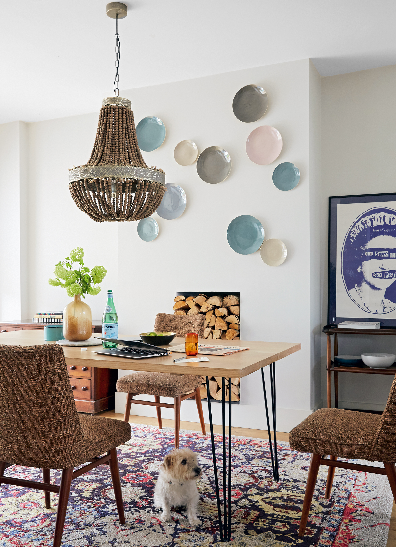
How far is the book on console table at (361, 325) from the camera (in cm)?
332.8
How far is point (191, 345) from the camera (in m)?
2.11
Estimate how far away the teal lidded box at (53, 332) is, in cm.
257.2
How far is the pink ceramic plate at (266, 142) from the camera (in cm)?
349.2
